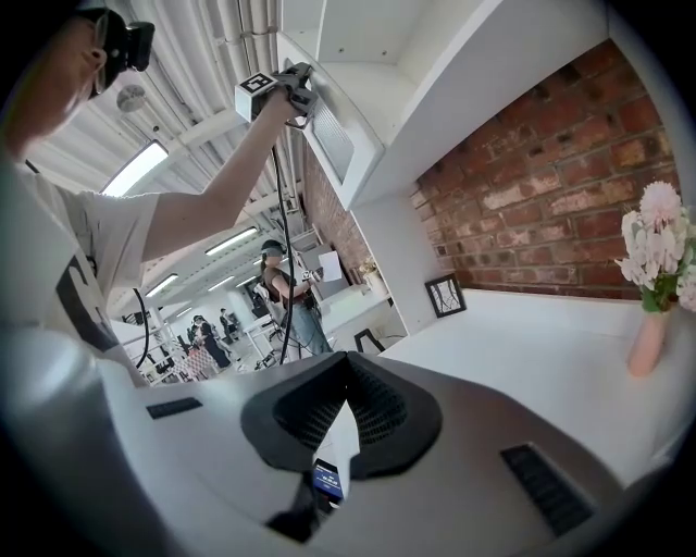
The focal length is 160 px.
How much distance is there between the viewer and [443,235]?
59.9 centimetres

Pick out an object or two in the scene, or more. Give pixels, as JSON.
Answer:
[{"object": "table", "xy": [523, 359]}]

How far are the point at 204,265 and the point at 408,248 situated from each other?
16.432ft

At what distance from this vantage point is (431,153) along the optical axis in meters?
0.327

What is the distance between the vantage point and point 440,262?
68.2cm

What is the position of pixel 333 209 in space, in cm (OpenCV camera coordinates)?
(-18.2, -72.3, 176.0)

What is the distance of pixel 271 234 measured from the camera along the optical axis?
3.837 metres

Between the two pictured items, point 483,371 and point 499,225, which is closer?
point 483,371

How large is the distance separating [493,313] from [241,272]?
480.5 centimetres

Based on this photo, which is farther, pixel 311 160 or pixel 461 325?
pixel 311 160

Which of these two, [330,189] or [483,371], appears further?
[330,189]

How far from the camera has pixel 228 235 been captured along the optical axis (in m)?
3.134

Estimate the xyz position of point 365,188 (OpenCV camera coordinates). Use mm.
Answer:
(43, -228, 409)

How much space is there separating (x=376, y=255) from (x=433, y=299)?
11.04 inches

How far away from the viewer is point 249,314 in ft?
12.884

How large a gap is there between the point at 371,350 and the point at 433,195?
3.358 ft

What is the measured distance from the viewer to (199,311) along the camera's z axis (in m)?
3.594

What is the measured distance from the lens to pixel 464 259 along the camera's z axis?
552 mm
